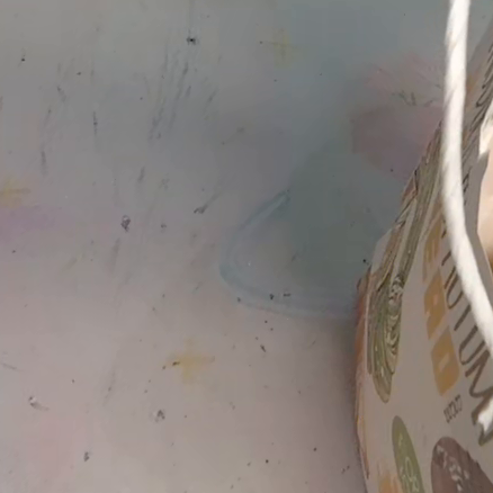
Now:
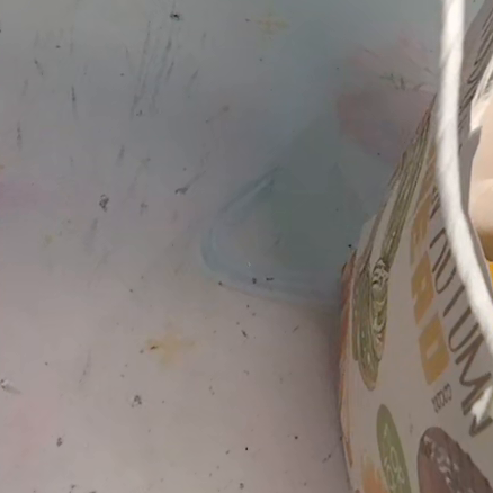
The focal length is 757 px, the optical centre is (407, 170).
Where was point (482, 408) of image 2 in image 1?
[489, 418]
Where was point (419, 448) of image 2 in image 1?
[432, 458]
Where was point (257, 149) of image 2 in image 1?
[272, 168]
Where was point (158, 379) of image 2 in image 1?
[180, 395]
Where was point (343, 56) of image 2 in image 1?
[355, 75]
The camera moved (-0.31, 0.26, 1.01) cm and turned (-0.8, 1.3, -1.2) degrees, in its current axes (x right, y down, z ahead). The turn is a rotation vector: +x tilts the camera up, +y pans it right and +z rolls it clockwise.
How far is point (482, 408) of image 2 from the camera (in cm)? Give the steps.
Same point in image 1: (489, 418)
Lens distortion: small, but non-square pixels can throw off triangulation
Depth ≈ 15.1 cm
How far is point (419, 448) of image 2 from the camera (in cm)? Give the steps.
Same point in image 1: (432, 458)
Lens distortion: small, but non-square pixels can throw off triangulation
Depth ≈ 19.3 cm
